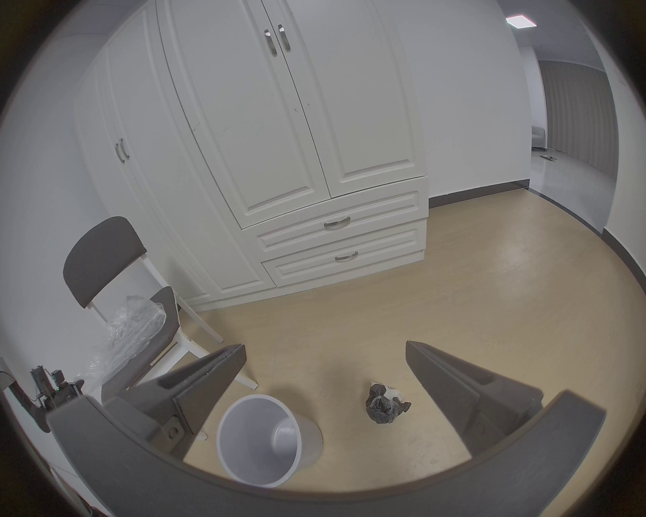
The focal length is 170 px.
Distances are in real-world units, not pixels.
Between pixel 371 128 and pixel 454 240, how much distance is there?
796 mm

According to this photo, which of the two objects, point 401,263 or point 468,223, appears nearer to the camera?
point 401,263

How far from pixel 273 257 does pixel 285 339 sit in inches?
14.83

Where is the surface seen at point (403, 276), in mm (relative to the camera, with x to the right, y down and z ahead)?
(396, 87, 818)

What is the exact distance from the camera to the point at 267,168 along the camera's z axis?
568mm

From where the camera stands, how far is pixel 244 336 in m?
0.806

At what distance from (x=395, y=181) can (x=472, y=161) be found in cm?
107.1

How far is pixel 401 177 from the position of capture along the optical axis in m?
0.593

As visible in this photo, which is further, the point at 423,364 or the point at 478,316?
the point at 478,316

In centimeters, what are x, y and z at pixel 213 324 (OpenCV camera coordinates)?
(-68.1, 40.8, 93.4)

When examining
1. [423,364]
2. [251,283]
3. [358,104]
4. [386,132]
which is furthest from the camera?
[251,283]

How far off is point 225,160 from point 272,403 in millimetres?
771

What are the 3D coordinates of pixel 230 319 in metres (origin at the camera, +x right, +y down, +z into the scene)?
(-0.546, 0.360, 0.928)

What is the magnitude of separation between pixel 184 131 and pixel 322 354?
1.001 meters

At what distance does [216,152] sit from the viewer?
0.511 m

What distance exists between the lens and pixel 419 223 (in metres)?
0.712

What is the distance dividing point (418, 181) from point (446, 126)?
2.693ft

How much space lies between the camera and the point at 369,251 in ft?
2.610

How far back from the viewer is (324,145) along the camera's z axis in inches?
20.88

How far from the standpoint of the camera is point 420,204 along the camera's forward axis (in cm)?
65.0

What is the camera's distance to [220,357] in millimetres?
70

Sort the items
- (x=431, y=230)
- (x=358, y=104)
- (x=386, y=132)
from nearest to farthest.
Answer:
(x=358, y=104)
(x=386, y=132)
(x=431, y=230)

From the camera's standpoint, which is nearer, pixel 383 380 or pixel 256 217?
pixel 383 380
